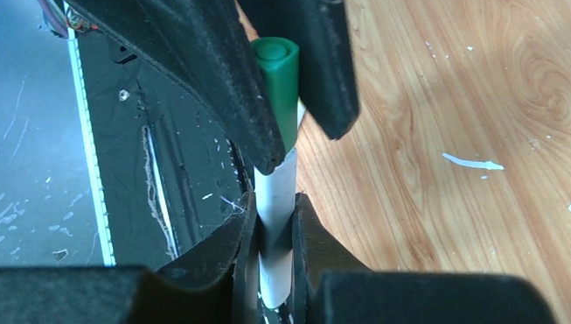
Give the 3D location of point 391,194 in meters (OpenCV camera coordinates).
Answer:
(0.066, 0.020, 0.234)

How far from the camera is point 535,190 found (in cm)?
20.7

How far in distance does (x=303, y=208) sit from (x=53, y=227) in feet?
0.930

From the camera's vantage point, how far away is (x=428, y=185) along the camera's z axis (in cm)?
22.7

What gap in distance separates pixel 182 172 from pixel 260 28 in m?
0.207

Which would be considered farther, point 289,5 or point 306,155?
point 306,155

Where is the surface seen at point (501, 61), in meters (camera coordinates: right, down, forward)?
(0.132, -0.061, 0.225)

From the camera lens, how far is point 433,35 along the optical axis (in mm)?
242

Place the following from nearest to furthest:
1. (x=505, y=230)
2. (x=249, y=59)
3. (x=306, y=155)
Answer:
(x=249, y=59), (x=505, y=230), (x=306, y=155)

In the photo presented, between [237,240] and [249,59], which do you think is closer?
[249,59]

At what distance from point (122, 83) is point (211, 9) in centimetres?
28.7

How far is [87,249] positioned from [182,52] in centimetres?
27.3

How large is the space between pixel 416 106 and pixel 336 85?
172 mm

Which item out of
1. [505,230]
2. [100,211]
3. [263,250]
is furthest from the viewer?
[100,211]

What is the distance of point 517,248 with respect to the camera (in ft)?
0.674

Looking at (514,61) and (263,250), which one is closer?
(263,250)

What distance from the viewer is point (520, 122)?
0.215 metres

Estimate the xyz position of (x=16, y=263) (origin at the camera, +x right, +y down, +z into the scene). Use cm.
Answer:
(-23.1, 8.7, 32.7)

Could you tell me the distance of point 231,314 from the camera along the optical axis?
0.236 feet

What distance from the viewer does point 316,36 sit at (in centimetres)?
7.9

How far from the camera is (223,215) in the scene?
10.70 inches

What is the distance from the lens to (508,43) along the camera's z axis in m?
0.225

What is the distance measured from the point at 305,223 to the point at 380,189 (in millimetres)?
139
